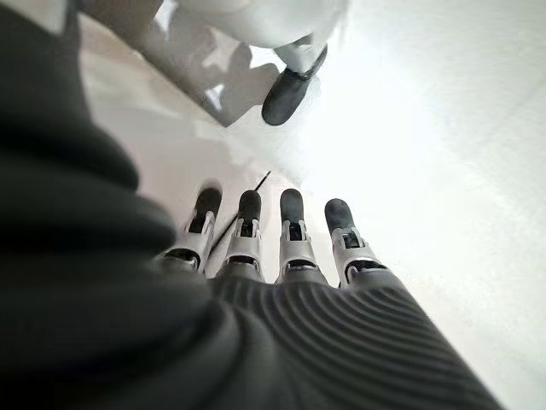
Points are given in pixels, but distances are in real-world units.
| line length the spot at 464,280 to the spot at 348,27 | 55 cm |
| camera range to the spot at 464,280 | 53 cm |
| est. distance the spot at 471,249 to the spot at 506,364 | 21 cm |
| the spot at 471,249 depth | 54 cm |
